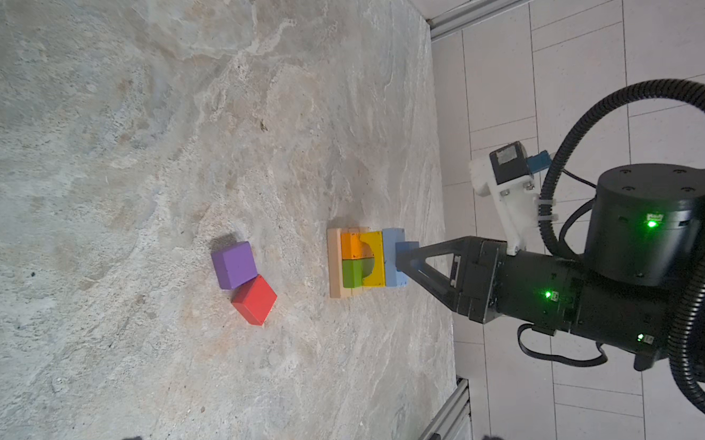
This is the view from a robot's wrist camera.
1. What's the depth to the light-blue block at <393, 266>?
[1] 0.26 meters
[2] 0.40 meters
[2]
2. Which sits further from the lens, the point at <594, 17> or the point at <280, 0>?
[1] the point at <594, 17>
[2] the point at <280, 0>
[1]
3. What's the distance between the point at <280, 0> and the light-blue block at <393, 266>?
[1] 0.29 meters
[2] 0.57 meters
[1]
